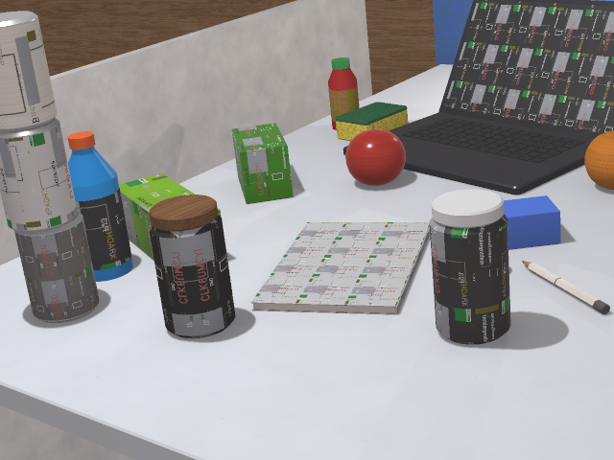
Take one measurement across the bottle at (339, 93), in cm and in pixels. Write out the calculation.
True size ≈ 4.7 cm
Edge pixels: (329, 94), (357, 92)
Size in pixels = √((357 − 329)² + (94 − 92)²) = 28 px
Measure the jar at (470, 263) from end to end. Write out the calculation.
True size ≈ 14.7 cm
Edge pixels: (466, 190), (475, 344)
Size in pixels = √((475 − 466)² + (344 − 190)²) = 154 px
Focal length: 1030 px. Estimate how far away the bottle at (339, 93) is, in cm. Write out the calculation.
Distance = focal length × true size ÷ size in pixels = 1030 × 4.7 ÷ 28 = 172.9 cm
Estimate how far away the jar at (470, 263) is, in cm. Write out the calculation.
Distance = focal length × true size ÷ size in pixels = 1030 × 14.7 ÷ 154 = 98.3 cm
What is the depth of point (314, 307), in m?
1.08
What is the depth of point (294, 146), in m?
1.66
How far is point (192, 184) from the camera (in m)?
1.53
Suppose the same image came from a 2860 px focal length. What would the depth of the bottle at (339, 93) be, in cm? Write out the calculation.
Distance = focal length × true size ÷ size in pixels = 2860 × 4.7 ÷ 28 = 480.1 cm
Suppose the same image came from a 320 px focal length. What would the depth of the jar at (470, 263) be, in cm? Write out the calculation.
Distance = focal length × true size ÷ size in pixels = 320 × 14.7 ÷ 154 = 30.5 cm
